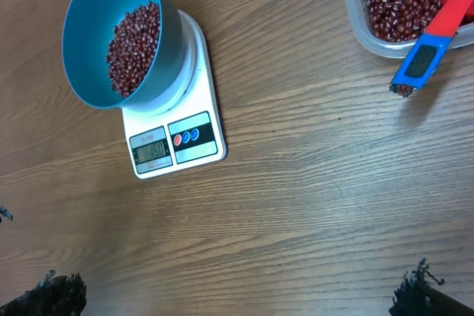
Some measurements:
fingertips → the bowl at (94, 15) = 441 mm.
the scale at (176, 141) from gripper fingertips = 351 mm.
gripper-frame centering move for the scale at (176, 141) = Left by 90 mm, down by 64 mm.
